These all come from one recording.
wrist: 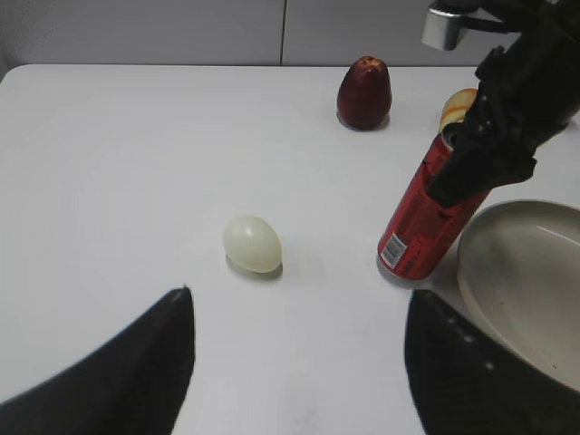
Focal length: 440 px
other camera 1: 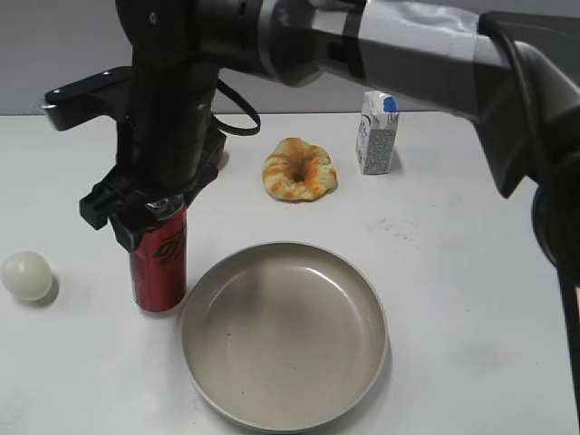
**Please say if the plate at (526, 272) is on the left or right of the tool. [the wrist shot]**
Right.

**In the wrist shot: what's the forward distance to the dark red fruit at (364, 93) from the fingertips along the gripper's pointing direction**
16.9 in.

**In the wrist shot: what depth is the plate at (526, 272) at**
15.7 in.

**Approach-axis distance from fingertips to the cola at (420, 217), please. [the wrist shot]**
8.4 in.

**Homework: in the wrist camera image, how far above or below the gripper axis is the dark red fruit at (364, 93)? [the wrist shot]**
0.4 in up.

